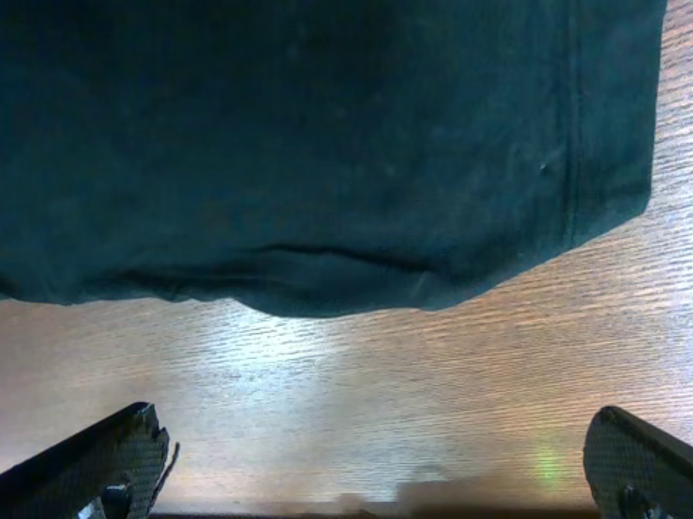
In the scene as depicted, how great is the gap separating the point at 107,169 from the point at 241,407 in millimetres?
147

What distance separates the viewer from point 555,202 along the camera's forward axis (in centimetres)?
14.9

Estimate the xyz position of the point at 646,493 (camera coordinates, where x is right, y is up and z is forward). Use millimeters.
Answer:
(50, -39, 74)

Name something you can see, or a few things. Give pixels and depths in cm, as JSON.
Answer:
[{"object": "T-shirt hem", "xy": [611, 146], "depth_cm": 13.5}]

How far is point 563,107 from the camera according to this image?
0.439 ft

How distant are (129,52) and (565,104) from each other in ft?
0.491

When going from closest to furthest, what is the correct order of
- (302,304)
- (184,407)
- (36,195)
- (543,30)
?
(543,30), (302,304), (36,195), (184,407)

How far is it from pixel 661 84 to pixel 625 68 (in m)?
0.011

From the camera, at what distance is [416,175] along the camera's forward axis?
160 mm

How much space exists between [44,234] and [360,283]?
0.550 ft

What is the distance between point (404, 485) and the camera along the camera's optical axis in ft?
0.870

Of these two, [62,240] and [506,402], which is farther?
[62,240]

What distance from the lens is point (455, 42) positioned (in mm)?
134

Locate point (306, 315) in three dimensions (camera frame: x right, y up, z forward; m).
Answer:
(-0.016, -0.023, 0.194)

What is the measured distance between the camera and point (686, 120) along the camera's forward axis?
12.5cm

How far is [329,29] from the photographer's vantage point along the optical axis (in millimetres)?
144

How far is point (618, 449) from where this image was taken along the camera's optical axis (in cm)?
8.2

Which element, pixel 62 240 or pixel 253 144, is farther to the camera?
pixel 62 240
